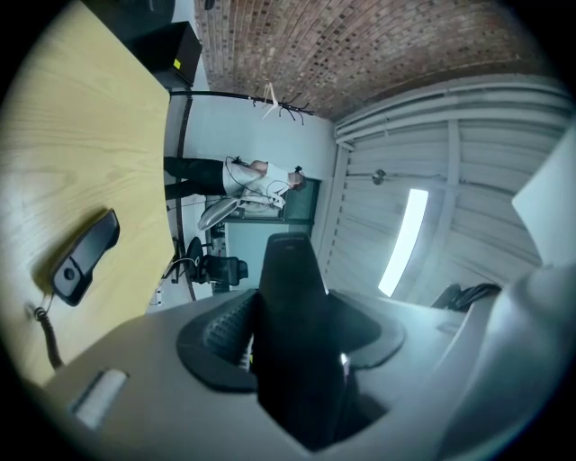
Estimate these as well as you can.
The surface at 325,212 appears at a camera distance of 2.643m.
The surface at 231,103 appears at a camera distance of 1.563m.
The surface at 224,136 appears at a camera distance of 1.725m.
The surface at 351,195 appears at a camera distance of 2.355m.
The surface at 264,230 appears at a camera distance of 2.693m.
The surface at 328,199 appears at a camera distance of 2.600m.
